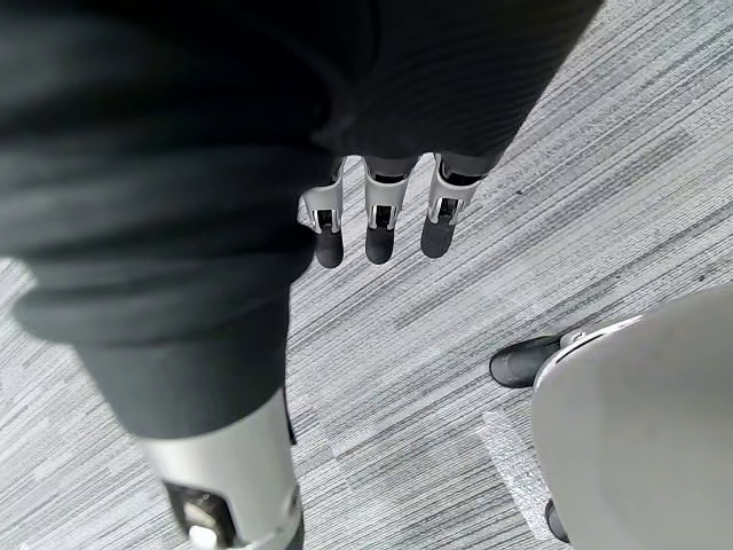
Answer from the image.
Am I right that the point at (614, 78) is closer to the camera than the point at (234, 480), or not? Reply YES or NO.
NO

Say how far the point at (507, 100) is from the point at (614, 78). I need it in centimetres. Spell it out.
Sixty-two centimetres

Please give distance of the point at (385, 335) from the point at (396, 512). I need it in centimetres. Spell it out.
Thirty centimetres

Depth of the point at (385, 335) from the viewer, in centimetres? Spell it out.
Sixty-one centimetres

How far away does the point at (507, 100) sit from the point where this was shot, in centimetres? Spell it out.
Seven centimetres

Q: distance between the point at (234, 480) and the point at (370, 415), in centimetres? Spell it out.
Fifty-eight centimetres

